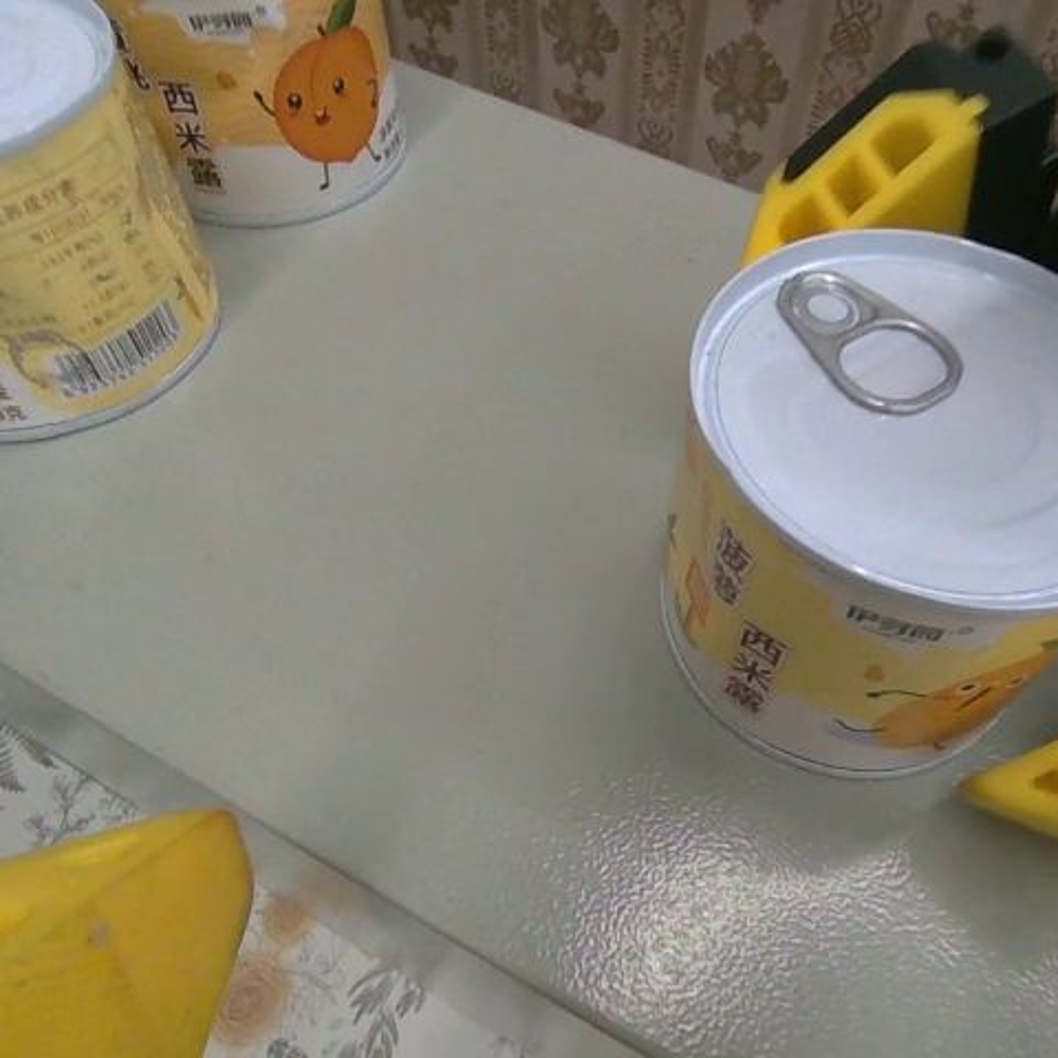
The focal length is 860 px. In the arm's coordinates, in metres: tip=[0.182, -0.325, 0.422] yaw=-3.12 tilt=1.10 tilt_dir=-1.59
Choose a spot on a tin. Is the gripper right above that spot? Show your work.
Tin: at (940, 457)
Going straight down, the gripper lands at: (647, 948)
Offset right in the image ≈ 0.037 m
Offset up in the image ≈ 0.051 m
Image right, in the arm's axes = (cos(yaw), sin(yaw)) = (cos(-3.12), sin(-3.12)) = (-1.000, -0.022)
Image up, in the arm's axes = (-sin(yaw), cos(yaw)) = (0.022, -1.000)
Move = offset right · image right + offset up · image up = 0.037 · (-1.000, -0.022) + 0.051 · (0.022, -1.000) = (-0.036, -0.052) m
New position = tip + move = (0.182, -0.325) + (-0.036, -0.052) = (0.146, -0.377) m
Distance to move = √((-0.036)² + (-0.052)²) = 0.063 m
Lined up (within 0.02 m)? 0.063 ≥ 0.02, so no
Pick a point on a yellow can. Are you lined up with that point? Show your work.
Yellow can: at (267, 93)
Going straight down, the gripper lands at: (647, 948)
Offset right in the image ≈ -0.094 m
Offset up in the image ≈ 0.175 m
Image right, in the arm's axes = (cos(yaw), sin(yaw)) = (cos(-3.12), sin(-3.12)) = (-1.000, -0.022)
Image up, in the arm's axes = (-sin(yaw), cos(yaw)) = (0.022, -1.000)
Move = offset right · image right + offset up · image up = -0.094 · (-1.000, -0.022) + 0.175 · (0.022, -1.000) = (0.098, -0.173) m
New position = tip + move = (0.182, -0.325) + (0.098, -0.173) = (0.280, -0.498) m
Distance to move = √(0.098² + (-0.173)²) = 0.199 m
Lined up (within 0.02 m)? 0.199 ≥ 0.02, so no
